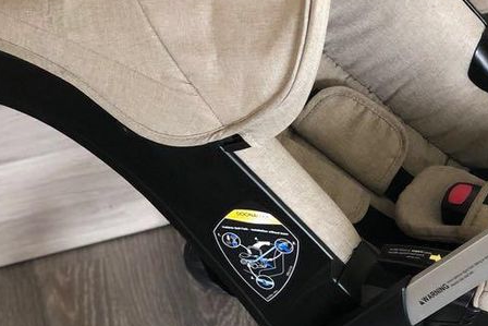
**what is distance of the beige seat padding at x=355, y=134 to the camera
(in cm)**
206.8 cm

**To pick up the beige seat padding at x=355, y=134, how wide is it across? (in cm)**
8.0 cm

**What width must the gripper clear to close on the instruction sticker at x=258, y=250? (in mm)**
65 mm

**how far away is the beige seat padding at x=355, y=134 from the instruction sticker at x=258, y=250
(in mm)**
290 mm

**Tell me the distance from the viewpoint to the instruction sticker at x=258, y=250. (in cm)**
181.3 cm

